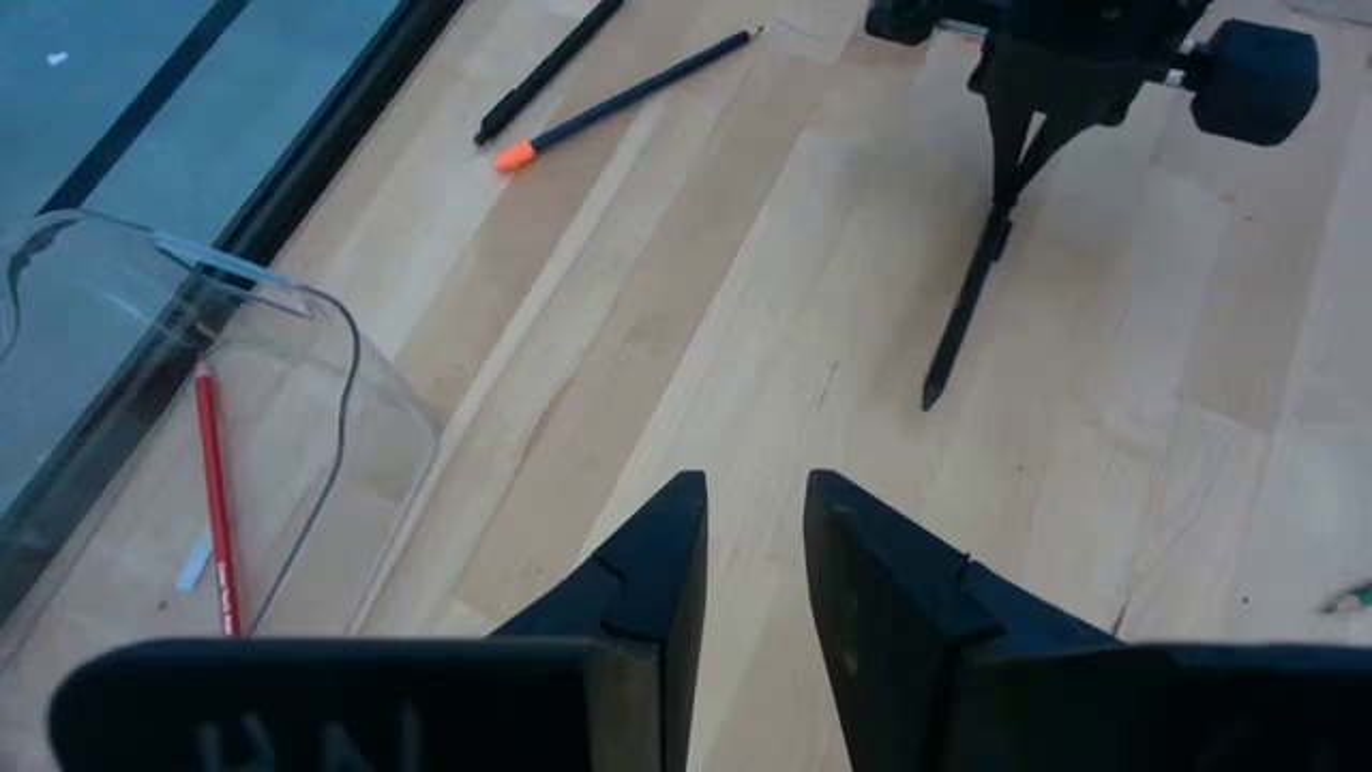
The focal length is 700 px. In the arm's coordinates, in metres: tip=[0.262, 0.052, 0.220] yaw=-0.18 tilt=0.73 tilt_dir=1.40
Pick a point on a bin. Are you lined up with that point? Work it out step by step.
Bin: at (322, 429)
Going straight down, the gripper lands at: (724, 618)
Error right in the image ≈ -0.210 m
Error up in the image ≈ 0.096 m
Image right, in the arm's axes = (cos(yaw), sin(yaw)) = (cos(-0.18), sin(-0.18)) = (0.984, -0.179)
Image up, in the arm's axes = (-sin(yaw), cos(yaw)) = (0.179, 0.984)
Move = error right × image right + error up × image up = -0.210 × (0.984, -0.179) + 0.096 × (0.179, 0.984) = (-0.189, 0.132) m
Goal = tip + move = (0.262, 0.052) + (-0.189, 0.132) = (0.073, 0.184) m
Distance to move = √((-0.189)² + 0.132²) = 0.231 m
Lined up (within 0.02 m)? 0.231 ≥ 0.02, so no
